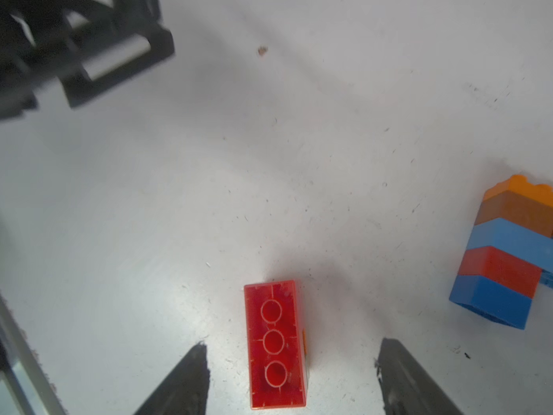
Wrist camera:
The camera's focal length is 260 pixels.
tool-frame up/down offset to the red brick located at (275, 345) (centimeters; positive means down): 5
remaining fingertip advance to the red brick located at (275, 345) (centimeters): 4
